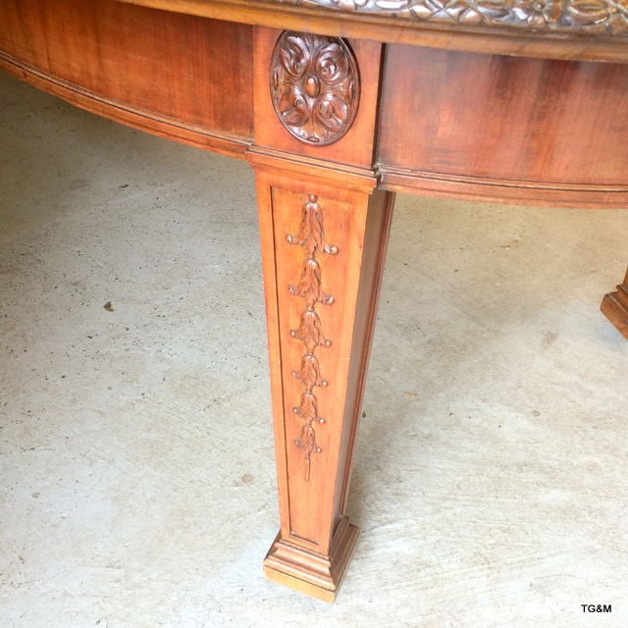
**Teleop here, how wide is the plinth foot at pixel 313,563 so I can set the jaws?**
0.10 metres

